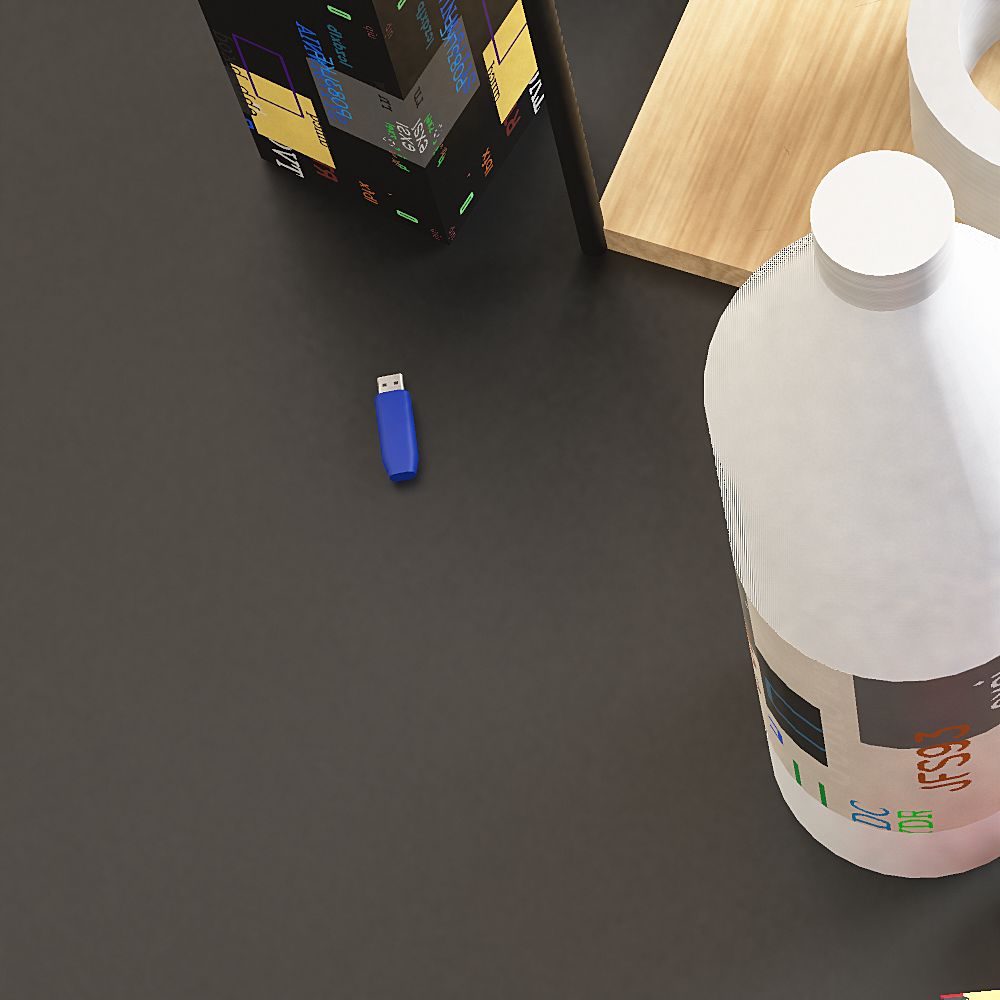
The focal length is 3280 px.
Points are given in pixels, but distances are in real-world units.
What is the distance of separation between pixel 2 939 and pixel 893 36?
39.8cm

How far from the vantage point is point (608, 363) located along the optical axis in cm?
103.1

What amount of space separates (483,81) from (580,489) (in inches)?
5.16

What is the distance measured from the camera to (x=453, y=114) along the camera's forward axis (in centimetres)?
101.3

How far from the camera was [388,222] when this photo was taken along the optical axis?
1.06m

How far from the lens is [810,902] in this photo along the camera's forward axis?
94.8cm

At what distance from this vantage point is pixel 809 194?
40.57 inches

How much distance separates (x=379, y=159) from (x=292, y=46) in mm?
55

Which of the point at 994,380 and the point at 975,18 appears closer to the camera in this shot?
the point at 994,380

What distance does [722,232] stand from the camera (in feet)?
3.38

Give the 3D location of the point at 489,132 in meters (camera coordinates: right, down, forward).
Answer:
(-0.003, -0.117, 1.044)

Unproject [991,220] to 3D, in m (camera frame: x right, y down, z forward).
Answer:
(0.150, -0.085, 1.003)

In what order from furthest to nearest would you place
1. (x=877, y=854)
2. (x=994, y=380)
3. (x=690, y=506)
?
1. (x=690, y=506)
2. (x=877, y=854)
3. (x=994, y=380)

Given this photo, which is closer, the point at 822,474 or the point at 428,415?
the point at 822,474

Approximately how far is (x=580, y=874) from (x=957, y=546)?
10.15 inches

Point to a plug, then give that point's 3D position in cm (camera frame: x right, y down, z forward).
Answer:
(396, 428), at (-3.2, -2.2, 102.3)

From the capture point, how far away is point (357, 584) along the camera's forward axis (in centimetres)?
101.1

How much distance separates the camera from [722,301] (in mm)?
1034
